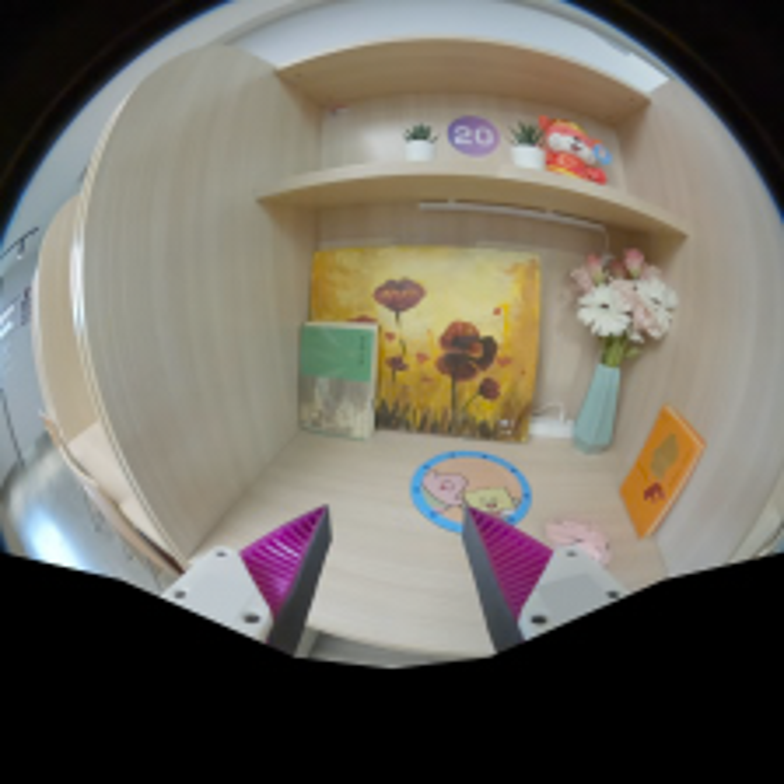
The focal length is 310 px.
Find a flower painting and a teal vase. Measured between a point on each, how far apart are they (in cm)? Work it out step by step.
Flower painting: pixel (460, 348), depth ≈ 60.5 cm
Teal vase: pixel (593, 425), depth ≈ 52.6 cm
Gap across the image ≈ 31.6 cm
Depth gap = 60.5 − 52.6 = 7.9 cm
Distance = √(gap across the image² + depth gap²) = √(31.6² + 7.9²) = 32.6 cm
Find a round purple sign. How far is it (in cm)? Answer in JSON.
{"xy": [460, 138], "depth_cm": 47.3}
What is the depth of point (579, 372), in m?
0.63
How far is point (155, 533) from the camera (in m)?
0.32
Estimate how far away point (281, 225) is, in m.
0.51
